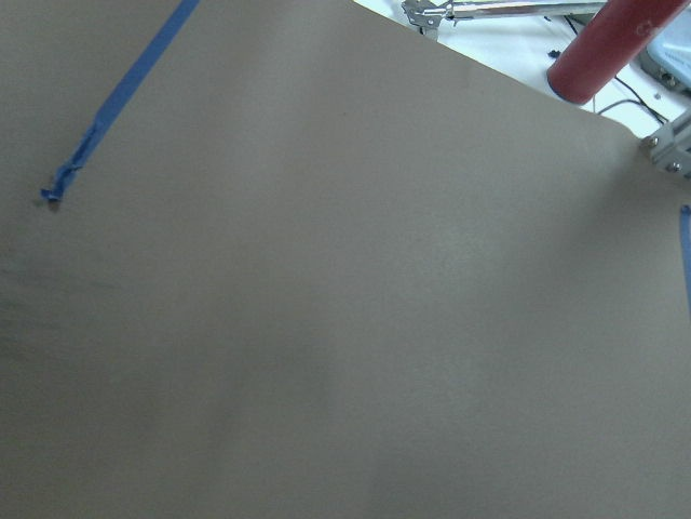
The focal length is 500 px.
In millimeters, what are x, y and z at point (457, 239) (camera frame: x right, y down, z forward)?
(69, -14, 311)

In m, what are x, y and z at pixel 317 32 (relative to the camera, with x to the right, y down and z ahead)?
(-0.020, -0.163, 0.357)

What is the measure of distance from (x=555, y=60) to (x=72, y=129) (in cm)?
57.3

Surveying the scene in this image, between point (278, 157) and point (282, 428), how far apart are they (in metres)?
0.154

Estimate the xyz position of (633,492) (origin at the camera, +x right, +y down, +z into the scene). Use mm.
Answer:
(154, 123, 268)

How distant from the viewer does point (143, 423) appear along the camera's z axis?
8.34 inches

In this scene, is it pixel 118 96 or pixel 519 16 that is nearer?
pixel 118 96

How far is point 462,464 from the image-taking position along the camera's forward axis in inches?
9.67

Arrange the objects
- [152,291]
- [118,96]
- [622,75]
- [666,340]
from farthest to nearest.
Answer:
[622,75] → [666,340] → [118,96] → [152,291]

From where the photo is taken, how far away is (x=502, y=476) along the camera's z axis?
249 millimetres

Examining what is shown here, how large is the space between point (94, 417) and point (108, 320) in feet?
0.140

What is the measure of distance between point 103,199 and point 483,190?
23.0cm

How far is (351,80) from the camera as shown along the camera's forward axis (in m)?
0.346

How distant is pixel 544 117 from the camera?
1.298 ft

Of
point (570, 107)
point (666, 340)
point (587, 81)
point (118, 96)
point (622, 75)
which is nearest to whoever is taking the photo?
point (118, 96)

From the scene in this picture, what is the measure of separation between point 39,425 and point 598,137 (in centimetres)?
42.0

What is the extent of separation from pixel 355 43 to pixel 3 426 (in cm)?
31.3

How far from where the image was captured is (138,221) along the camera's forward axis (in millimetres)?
252

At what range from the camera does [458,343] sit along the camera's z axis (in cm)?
27.6

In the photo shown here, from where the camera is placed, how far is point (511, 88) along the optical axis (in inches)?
15.71

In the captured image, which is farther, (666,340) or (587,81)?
(587,81)

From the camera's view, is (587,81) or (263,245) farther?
(587,81)

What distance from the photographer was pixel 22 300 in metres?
0.219
